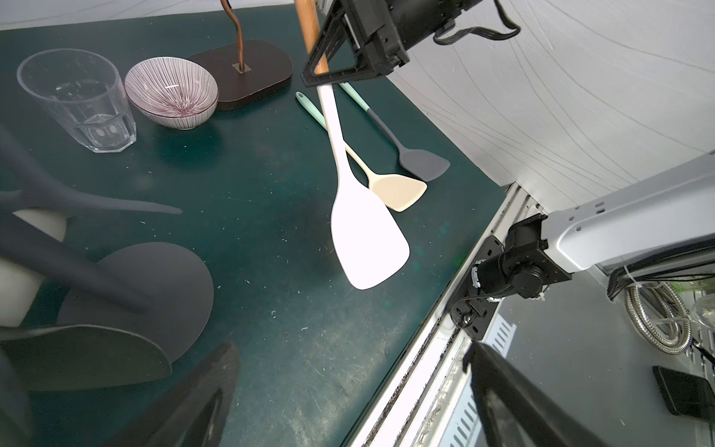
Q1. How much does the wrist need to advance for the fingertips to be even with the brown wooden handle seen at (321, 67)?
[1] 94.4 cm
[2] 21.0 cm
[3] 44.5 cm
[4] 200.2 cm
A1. 2

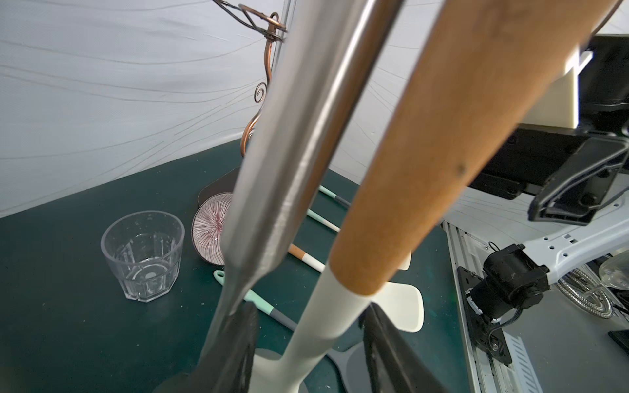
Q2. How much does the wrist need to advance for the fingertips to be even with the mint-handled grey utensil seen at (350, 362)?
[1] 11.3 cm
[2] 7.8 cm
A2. 1

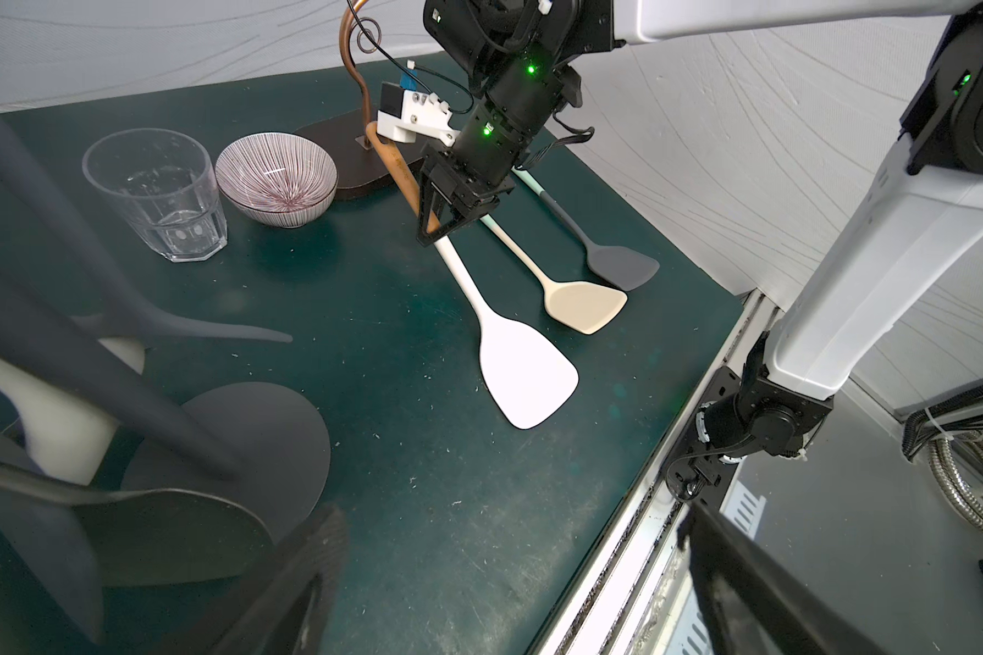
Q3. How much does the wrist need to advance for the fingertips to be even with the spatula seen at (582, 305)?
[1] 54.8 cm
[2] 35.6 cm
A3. 2

